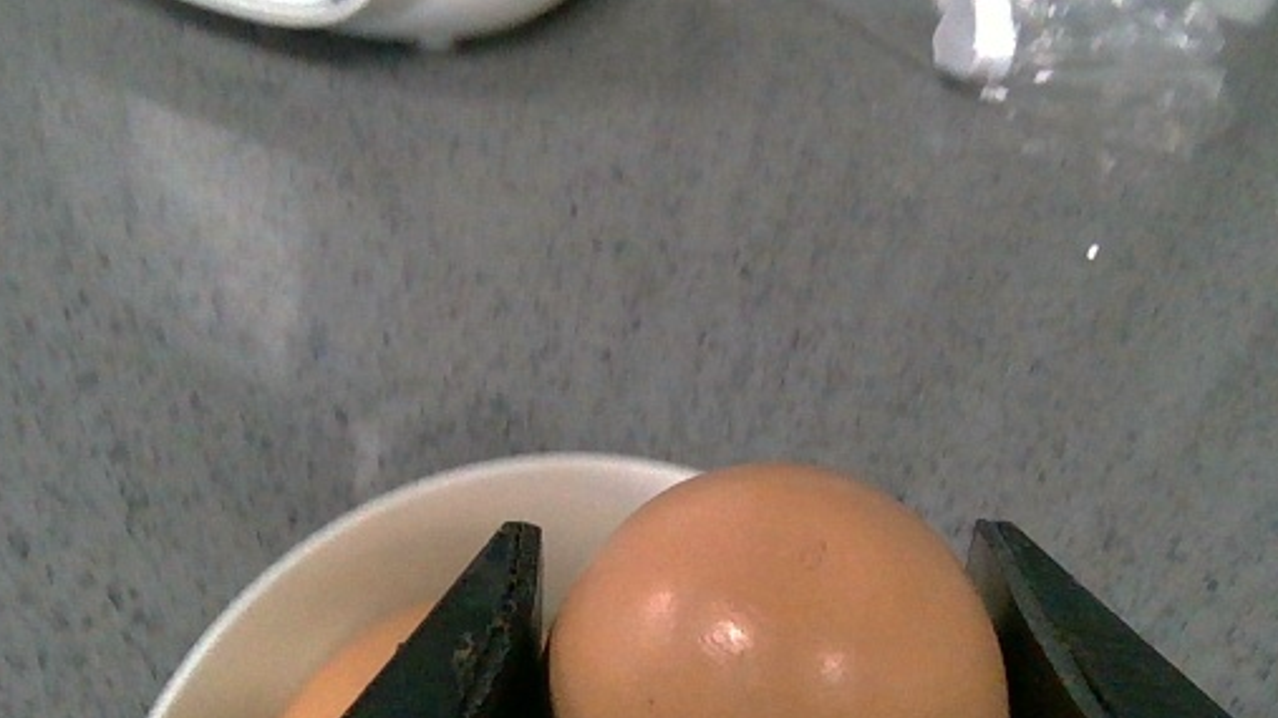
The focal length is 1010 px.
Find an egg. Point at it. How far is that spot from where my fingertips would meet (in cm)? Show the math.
Where the fingertips would meet: at (730, 558), depth ≈ 10.0 cm
Egg: at (782, 691), depth ≈ 7.5 cm
Forward = object depth - fingertip depth = 7.5 - 10.0 = -2.5 cm
Right of the fingertips ≈ 0.2 cm
Down from the fingertips ≈ 0.4 cm
Distance = √(forward² + right² + down²) = √((-2.5)² + 0.2² + 0.4²) = 2.5 cm
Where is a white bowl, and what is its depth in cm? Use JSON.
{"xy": [402, 547], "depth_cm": 14.6}
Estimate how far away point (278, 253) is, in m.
0.25
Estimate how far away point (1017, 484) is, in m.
0.24
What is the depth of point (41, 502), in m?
0.19
